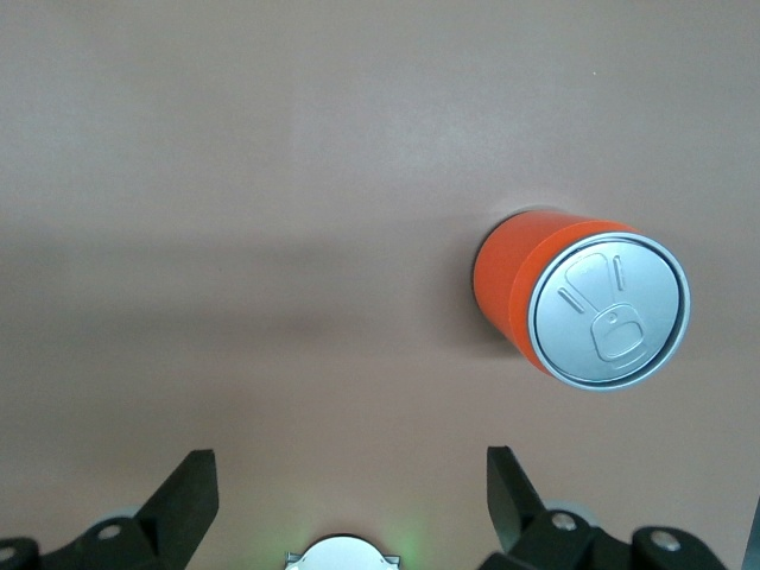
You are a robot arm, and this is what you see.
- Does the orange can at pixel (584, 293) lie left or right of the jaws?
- Right.
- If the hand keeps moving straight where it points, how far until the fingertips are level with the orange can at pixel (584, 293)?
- 11.1 in.
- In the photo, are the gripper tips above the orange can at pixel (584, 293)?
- No.
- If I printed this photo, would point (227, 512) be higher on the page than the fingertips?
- No.
